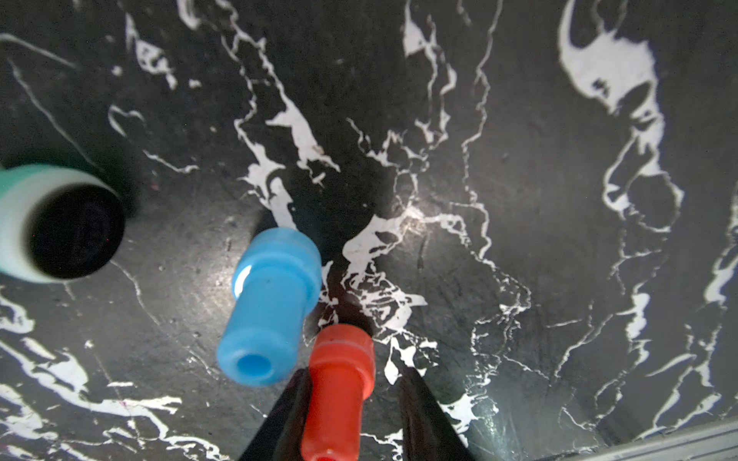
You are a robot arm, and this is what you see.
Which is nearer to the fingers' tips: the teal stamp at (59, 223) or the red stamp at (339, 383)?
the red stamp
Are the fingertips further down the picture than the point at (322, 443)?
no
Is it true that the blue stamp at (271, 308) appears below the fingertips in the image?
no
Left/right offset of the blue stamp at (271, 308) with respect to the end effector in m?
0.021 meters left
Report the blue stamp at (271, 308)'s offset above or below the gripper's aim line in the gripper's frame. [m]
0.046 meters up
